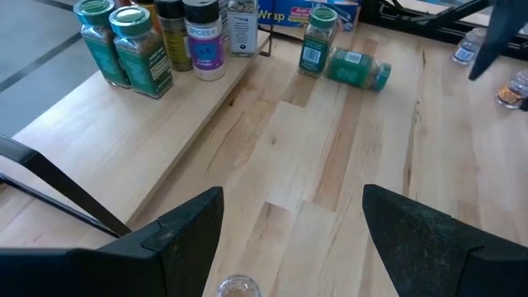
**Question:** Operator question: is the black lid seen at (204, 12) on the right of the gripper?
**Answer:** no

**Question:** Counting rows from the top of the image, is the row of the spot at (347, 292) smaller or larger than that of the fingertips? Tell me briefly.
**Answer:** The row number is larger for the spot at (347, 292).

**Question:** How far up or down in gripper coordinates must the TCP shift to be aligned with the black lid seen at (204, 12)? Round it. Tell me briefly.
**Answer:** The gripper should go 10 cm up.

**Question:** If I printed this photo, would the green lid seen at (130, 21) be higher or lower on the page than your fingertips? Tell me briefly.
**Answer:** The green lid seen at (130, 21) is higher in the photo.

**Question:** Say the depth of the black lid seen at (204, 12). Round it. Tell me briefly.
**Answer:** It's 32 cm away.

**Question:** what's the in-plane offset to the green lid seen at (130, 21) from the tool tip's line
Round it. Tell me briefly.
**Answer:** 16 cm left and 9 cm up, then it's aligned.

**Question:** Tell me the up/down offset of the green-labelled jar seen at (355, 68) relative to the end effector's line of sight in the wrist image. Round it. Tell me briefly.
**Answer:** Go 3 cm up.

